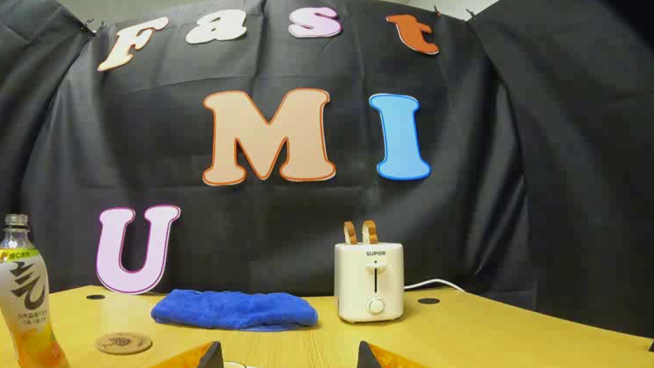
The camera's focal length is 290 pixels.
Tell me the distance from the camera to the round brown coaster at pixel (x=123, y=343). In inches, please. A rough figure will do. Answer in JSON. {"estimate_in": 10}
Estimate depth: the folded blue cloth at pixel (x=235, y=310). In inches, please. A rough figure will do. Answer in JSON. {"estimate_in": 18}
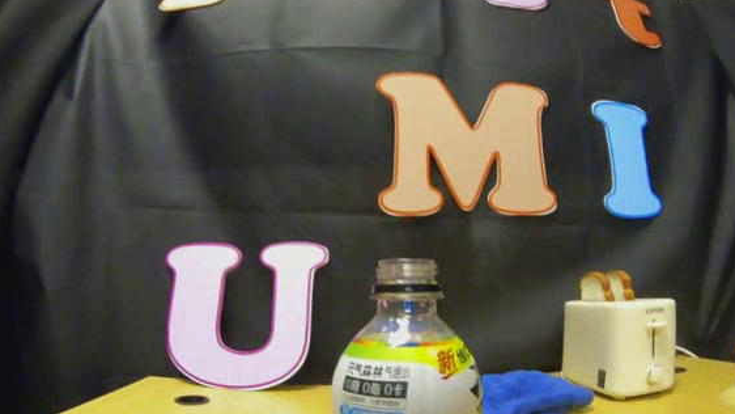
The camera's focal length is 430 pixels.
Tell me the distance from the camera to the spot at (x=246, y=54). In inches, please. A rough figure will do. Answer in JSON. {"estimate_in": 31}
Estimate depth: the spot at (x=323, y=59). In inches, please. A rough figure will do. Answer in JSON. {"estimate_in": 31}
